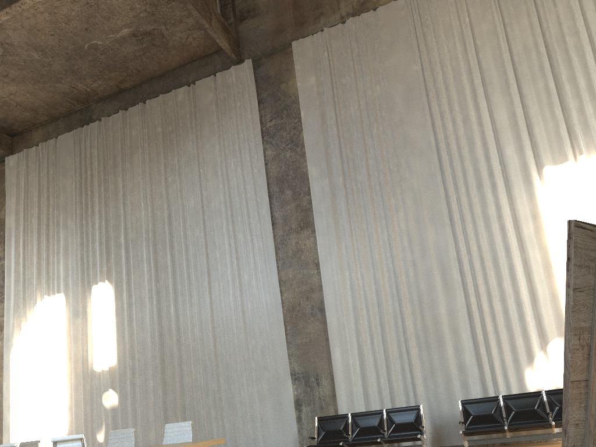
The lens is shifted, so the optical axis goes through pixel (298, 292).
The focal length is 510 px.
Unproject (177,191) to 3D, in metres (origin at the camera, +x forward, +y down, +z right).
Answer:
(11.62, -2.30, -2.74)

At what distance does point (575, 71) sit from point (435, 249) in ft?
12.4

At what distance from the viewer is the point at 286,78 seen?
11.2 m

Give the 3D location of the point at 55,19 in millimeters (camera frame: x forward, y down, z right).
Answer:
(10519, -5618, -4997)

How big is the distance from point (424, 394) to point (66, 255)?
30.0 ft

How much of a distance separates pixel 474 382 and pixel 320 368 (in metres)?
2.80

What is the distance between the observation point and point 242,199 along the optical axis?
10.9 metres

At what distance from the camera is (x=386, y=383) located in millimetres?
9147

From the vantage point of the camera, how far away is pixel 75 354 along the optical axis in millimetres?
11995

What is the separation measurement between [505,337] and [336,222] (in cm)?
374

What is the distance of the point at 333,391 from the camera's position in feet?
31.6

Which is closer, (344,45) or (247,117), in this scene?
(344,45)

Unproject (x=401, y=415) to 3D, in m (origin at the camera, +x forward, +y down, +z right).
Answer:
(8.19, 1.96, 1.65)

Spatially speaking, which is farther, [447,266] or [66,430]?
[66,430]

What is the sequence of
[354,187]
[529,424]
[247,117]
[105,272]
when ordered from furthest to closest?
[105,272] > [247,117] > [354,187] > [529,424]

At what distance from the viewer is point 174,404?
423 inches

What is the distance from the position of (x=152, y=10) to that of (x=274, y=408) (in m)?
8.51

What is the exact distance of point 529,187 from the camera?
8.70 m

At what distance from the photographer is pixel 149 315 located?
447 inches

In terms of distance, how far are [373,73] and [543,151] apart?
364 cm

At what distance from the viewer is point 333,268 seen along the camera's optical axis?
9856 mm

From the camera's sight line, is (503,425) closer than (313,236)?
Yes

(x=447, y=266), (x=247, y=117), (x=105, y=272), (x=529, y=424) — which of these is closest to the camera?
(x=529, y=424)
